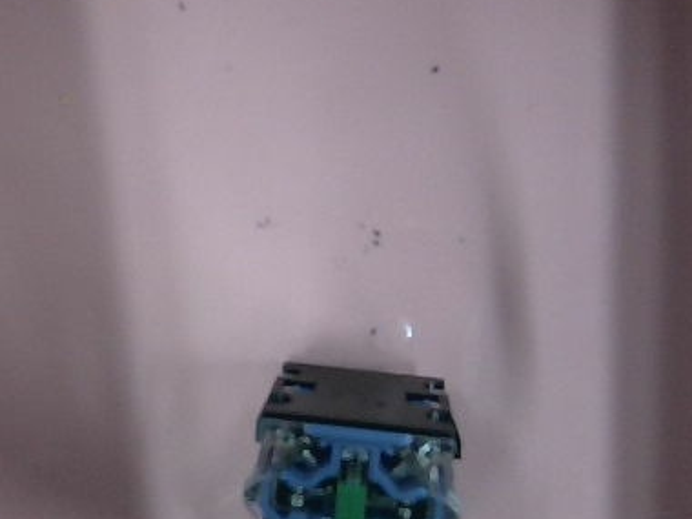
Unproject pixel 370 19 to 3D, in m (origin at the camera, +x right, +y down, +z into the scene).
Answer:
(0.004, -0.044, 0.156)

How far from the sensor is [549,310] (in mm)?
170

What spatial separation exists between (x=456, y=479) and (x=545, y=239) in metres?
0.052

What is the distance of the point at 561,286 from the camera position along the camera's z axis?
169mm

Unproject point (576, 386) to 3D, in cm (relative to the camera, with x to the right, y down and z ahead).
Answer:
(4.7, 2.6, 17.4)

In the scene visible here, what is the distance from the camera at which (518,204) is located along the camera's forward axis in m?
0.165

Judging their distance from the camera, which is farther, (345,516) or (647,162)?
(647,162)

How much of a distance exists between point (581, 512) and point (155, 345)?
0.095m

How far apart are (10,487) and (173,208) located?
6.5 cm

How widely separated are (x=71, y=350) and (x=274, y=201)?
0.049 m

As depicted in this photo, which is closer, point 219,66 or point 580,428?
point 219,66

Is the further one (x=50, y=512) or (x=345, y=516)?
(x=50, y=512)

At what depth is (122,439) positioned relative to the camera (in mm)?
165

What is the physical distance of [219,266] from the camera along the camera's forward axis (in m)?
0.162

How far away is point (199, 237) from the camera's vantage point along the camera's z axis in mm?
160

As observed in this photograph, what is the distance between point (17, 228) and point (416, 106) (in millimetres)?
78

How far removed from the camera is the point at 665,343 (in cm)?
17.4

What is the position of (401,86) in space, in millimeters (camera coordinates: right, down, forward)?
(10, -32, 159)

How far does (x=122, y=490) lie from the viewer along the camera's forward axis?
0.167 metres

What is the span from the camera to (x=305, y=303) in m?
0.165
